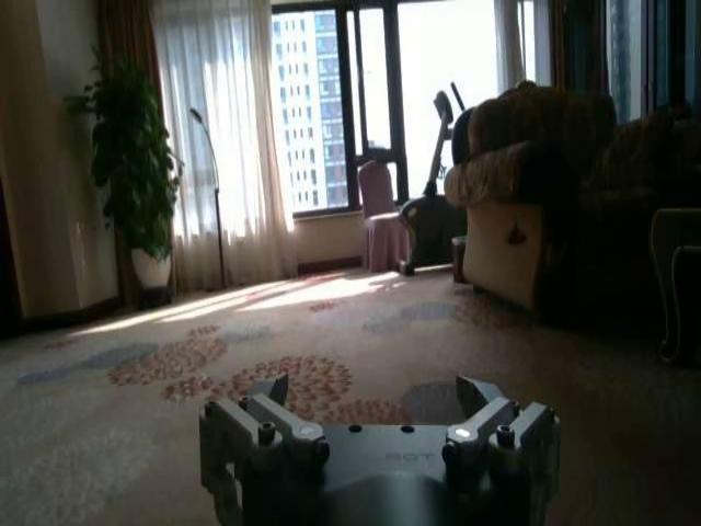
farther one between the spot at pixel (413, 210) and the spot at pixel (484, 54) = the spot at pixel (484, 54)
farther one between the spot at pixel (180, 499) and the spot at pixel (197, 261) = the spot at pixel (197, 261)
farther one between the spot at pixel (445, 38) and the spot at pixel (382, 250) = the spot at pixel (445, 38)
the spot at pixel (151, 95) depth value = 3.2 meters
